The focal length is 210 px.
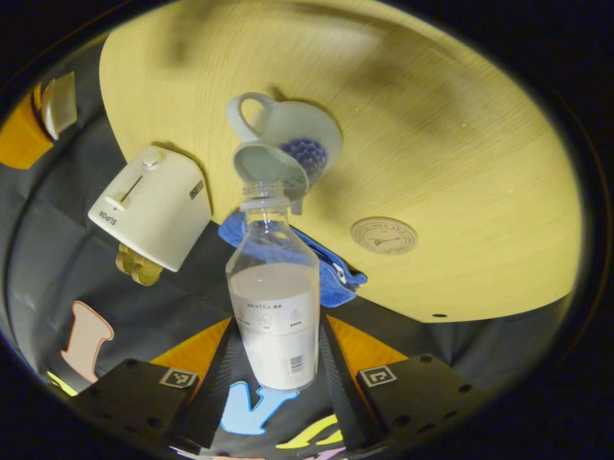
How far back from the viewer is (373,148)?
0.17 m

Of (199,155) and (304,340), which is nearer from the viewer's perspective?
(304,340)

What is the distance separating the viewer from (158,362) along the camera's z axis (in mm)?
63

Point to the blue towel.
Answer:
(338, 282)

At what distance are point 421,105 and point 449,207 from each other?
13.5 cm

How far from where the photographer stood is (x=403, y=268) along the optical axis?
1.174 feet

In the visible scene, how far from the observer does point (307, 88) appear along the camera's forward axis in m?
0.14

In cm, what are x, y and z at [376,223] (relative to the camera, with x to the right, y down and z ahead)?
(9.7, -1.1, 27.4)

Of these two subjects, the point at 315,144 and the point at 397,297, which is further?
the point at 397,297

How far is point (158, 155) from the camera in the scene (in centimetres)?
24.7

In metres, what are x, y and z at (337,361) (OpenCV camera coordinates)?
(0.019, 0.079, 0.087)

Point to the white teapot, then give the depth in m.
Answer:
[286,151], 0.129 m

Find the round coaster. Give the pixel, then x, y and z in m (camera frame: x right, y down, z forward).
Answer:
(384, 235), at (0.117, 0.009, 0.291)

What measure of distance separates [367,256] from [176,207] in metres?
0.35

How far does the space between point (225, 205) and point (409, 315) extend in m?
0.74

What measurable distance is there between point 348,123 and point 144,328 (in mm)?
547

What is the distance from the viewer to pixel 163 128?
22.9 centimetres

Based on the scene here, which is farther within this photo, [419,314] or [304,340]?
[419,314]

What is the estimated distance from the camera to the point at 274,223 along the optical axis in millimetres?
124

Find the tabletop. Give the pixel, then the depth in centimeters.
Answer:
(442, 160), 15.3 centimeters

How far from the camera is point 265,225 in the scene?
0.403 feet

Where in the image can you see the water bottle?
(274,301)
